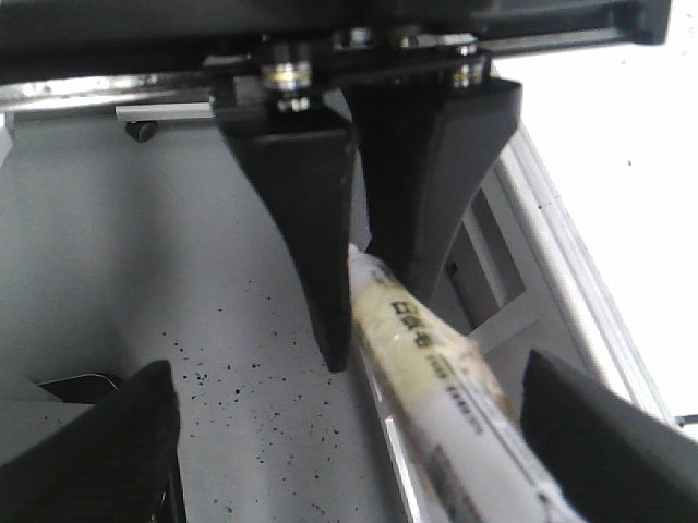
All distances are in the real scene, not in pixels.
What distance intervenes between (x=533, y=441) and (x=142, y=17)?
0.10 m

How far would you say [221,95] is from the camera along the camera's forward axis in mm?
90

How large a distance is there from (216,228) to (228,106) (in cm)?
116.1

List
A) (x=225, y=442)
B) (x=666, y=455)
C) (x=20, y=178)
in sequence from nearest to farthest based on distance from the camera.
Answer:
(x=666, y=455)
(x=225, y=442)
(x=20, y=178)

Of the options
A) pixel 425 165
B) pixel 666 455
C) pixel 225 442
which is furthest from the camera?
pixel 225 442

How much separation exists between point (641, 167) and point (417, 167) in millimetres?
190

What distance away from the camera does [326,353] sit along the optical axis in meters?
0.13

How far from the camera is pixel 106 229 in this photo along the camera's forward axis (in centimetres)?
115.4

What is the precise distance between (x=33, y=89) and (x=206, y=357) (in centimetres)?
102.8

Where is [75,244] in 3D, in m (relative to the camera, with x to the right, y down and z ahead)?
(-0.580, -0.011, 1.122)

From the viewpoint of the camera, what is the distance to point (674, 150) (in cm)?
25.0

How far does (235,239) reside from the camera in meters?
1.21

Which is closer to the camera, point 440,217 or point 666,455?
point 666,455

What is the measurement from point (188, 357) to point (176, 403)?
1.01 metres

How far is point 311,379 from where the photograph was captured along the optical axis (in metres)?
1.10

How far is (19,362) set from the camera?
38.61 inches

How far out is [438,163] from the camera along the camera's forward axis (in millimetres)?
108

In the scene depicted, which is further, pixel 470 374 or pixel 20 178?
pixel 20 178

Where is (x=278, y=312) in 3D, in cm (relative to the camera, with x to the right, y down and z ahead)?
(-16.2, 13.4, 115.2)

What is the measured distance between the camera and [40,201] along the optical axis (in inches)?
45.29

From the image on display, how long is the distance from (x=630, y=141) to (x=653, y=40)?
0.490 feet

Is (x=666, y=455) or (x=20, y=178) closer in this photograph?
(x=666, y=455)

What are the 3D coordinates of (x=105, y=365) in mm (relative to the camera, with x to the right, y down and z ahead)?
(-468, 218, 1014)
